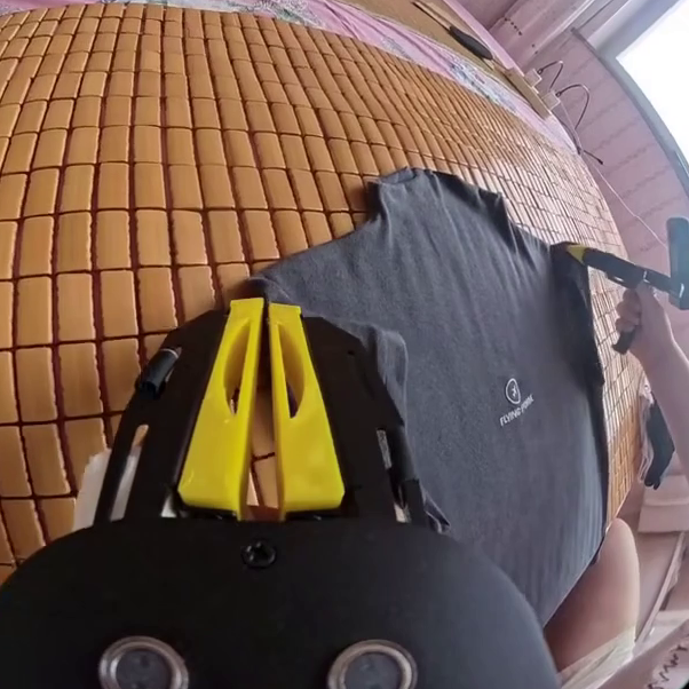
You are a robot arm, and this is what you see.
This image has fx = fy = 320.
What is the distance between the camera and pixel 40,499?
10.2 cm.
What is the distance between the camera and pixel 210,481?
6.2 cm.
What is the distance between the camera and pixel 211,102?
19.7 cm.
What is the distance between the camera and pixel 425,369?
24.3 cm.
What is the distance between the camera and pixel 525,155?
52.1 cm.
